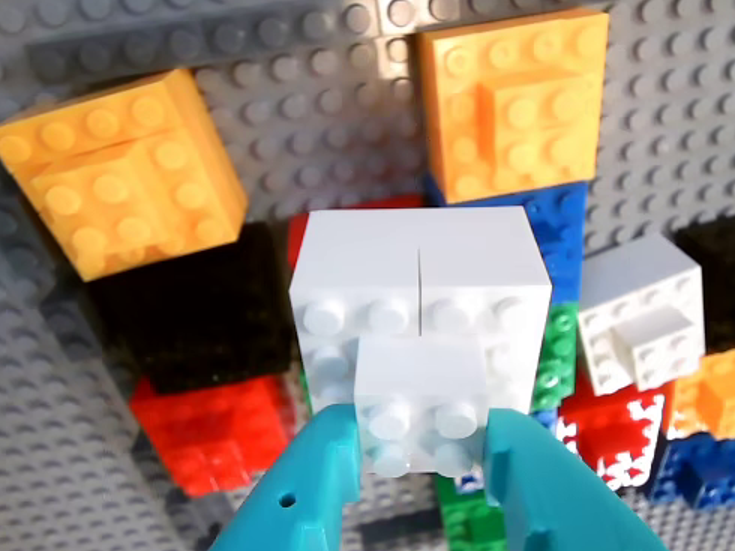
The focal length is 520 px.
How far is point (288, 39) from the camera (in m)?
0.092
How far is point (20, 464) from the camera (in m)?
0.149
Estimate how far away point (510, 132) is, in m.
0.087
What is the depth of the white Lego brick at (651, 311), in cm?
12.9
